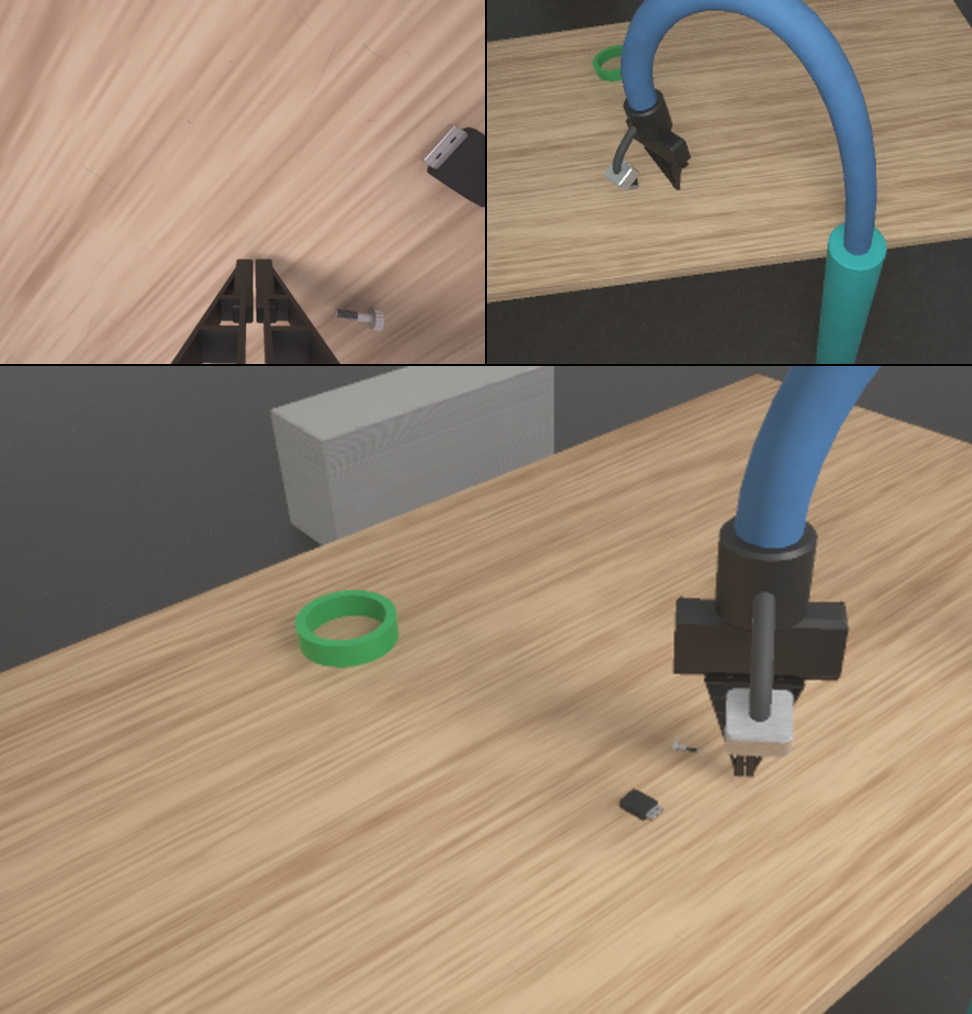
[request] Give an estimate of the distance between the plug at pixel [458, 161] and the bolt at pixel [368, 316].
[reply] around 7.4 cm
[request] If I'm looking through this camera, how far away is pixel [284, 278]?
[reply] around 13.9 cm
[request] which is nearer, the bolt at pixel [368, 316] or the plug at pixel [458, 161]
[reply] the plug
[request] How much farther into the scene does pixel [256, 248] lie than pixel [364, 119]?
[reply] around 2.3 cm
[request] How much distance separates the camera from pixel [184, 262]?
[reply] around 13.9 cm
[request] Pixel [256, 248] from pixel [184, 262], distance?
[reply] around 3.3 cm
